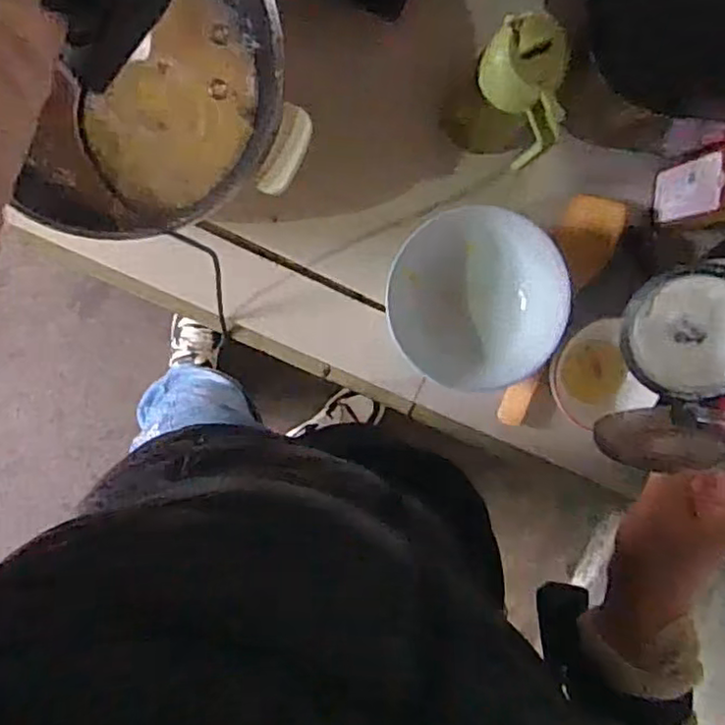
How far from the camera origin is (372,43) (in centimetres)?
64.6

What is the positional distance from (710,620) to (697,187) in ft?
2.159

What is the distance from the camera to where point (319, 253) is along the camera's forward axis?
674 millimetres

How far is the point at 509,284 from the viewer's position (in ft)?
2.099

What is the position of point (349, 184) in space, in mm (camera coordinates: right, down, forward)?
(-14, -184, 692)

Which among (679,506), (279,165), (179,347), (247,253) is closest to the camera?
(679,506)

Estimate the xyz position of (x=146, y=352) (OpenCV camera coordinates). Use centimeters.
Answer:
(-43.9, -1.9, 134.1)

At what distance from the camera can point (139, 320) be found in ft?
4.356

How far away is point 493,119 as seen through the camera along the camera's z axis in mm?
645

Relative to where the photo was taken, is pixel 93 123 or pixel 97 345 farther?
pixel 97 345

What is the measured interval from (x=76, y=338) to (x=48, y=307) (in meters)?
0.075

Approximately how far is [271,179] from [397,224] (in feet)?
0.599

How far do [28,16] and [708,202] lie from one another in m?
0.551

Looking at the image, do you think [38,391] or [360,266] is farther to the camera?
[38,391]

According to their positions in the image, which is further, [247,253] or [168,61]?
[247,253]

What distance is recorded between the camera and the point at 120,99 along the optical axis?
1.920 ft

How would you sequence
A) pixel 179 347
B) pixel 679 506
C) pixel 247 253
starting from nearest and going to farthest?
pixel 679 506
pixel 247 253
pixel 179 347

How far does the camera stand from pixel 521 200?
0.669 meters

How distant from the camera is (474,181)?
672mm

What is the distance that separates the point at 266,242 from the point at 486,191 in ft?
0.745

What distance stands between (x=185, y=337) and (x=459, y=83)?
0.745 metres

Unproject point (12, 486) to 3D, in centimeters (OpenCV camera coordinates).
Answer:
(-67.6, 24.1, 125.6)

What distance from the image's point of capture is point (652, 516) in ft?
1.276
